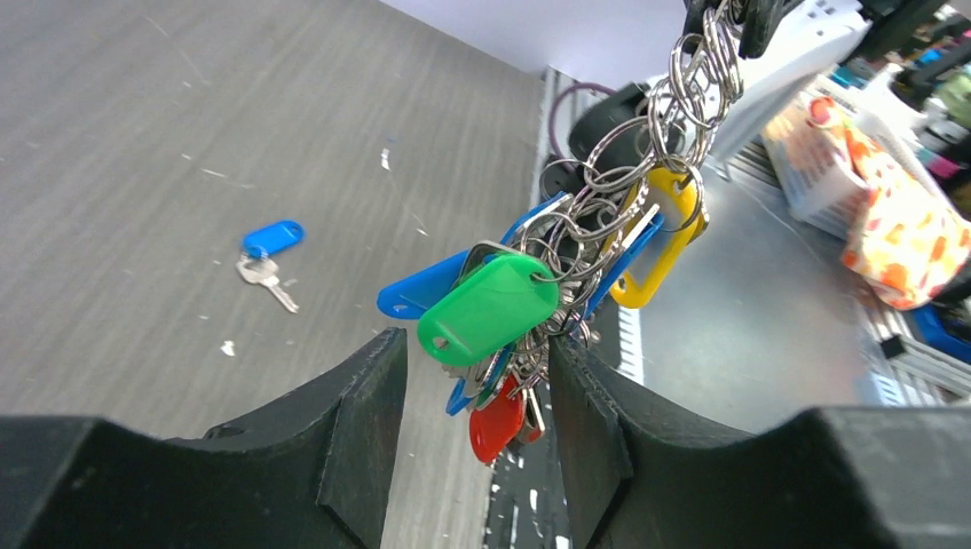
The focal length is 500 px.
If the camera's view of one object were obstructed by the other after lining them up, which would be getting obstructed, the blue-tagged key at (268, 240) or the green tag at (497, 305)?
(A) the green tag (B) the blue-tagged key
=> B
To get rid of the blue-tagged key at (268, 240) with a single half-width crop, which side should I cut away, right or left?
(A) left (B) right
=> A
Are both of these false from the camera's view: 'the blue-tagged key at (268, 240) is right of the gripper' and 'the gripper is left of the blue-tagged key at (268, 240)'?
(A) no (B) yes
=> B
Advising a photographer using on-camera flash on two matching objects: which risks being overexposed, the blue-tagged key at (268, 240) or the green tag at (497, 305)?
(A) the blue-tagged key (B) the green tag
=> B
